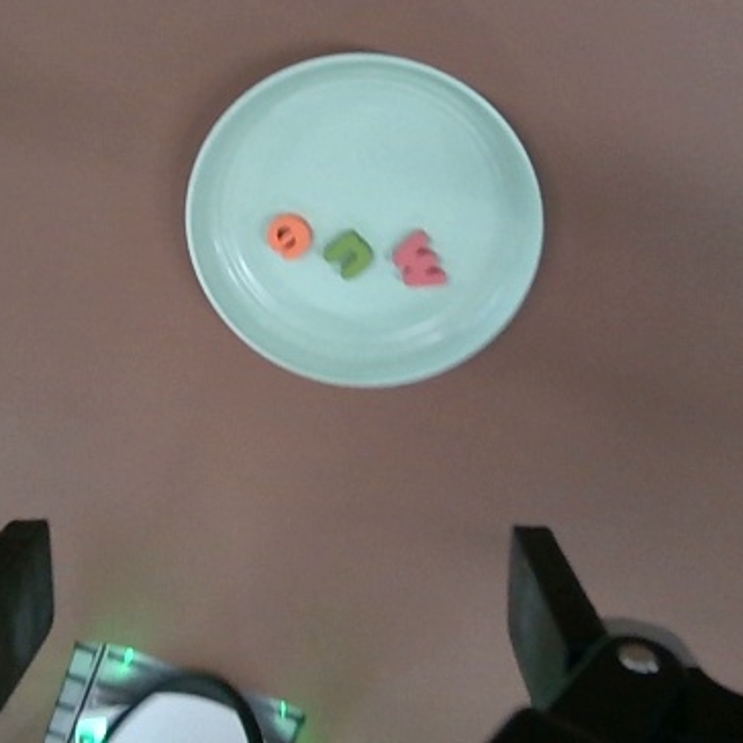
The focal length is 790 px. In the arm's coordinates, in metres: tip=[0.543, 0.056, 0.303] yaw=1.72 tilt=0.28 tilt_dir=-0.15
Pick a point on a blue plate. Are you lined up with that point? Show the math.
Blue plate: at (372, 145)
Going straight down, the gripper lands at: (360, 157)
Gap right in the picture ≈ 0.007 m
Gap up in the picture ≈ 0.007 m
Picture right, in the arm's axes = (cos(yaw), sin(yaw)) = (cos(1.72), sin(1.72)) = (-0.149, 0.989)
Picture up, in the arm's axes = (-sin(yaw), cos(yaw)) = (-0.989, -0.149)
Move = gap right × picture right + gap up × picture up = 0.007 × (-0.149, 0.989) + 0.007 × (-0.989, -0.149) = (-0.008, 0.006) m
Target = tip + move = (0.543, 0.056) + (-0.008, 0.006) = (0.535, 0.062) m
Distance to move = √((-0.008)² + 0.006²) = 0.010 m
Lined up (within 0.02 m)? 0.010 < 0.02, so yes
